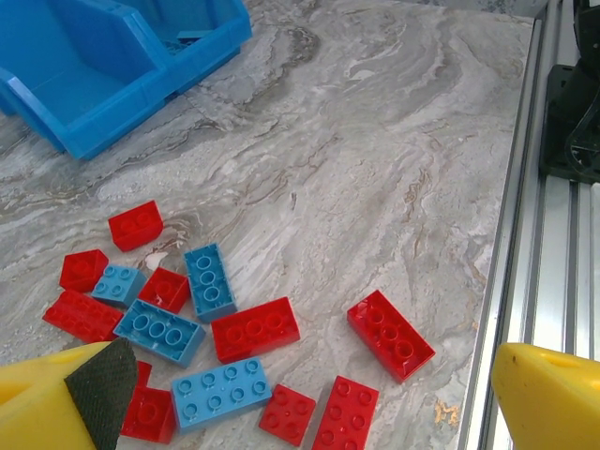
If the camera were pointing due north, would the blue brick near (221, 392) be east or west of the red brick near (391, 335)?
west
For the red brick near (391, 335) to come early in a sideways sweep across the picture, which side should the sweep start on, right or left?
right
